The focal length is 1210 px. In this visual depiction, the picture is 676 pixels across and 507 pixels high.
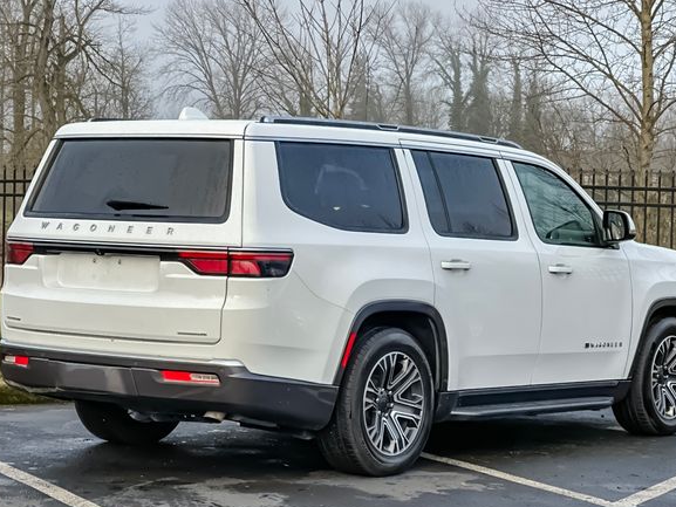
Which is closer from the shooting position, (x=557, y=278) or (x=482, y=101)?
(x=557, y=278)

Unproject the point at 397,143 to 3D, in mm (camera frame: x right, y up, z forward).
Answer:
(339, 625, 6861)

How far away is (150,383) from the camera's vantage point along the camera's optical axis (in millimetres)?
5894

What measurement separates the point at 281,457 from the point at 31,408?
9.89 ft

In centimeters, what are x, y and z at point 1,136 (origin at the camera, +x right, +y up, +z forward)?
(-918, 320, 3309)

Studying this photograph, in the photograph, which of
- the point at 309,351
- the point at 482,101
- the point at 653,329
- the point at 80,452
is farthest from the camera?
the point at 482,101

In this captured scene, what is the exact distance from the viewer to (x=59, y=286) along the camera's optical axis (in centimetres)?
624

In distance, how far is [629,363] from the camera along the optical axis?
8.18m

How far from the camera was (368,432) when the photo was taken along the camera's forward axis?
636 centimetres

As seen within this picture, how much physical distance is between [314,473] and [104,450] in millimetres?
1410

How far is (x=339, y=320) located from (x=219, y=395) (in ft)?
2.38

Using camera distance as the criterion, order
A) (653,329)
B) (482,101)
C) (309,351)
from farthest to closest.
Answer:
1. (482,101)
2. (653,329)
3. (309,351)

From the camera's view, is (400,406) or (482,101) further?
(482,101)

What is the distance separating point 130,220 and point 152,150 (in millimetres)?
420

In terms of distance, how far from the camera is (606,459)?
7.46m

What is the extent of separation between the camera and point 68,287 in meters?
6.20

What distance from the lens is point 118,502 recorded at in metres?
5.61

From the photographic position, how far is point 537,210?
7637 millimetres

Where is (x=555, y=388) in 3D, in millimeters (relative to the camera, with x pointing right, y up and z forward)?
(1370, -847, 7583)

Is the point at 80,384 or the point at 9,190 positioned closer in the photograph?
the point at 80,384

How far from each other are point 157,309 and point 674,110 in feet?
58.2

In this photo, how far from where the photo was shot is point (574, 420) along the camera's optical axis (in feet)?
30.6

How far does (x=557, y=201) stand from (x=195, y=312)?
3.04 metres
